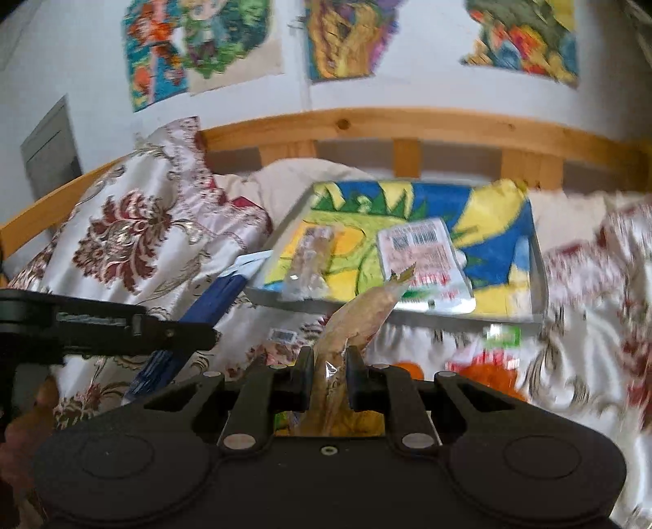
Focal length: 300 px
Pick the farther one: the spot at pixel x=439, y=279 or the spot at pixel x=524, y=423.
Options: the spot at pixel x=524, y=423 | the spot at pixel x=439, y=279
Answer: the spot at pixel x=439, y=279
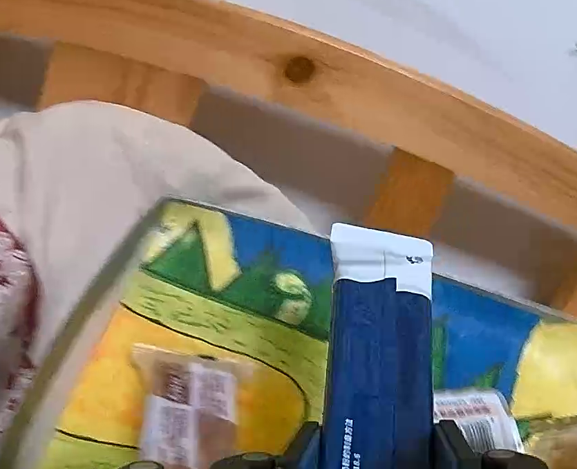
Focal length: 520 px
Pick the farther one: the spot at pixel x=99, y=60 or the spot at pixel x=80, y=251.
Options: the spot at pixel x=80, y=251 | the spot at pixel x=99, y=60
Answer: the spot at pixel x=99, y=60
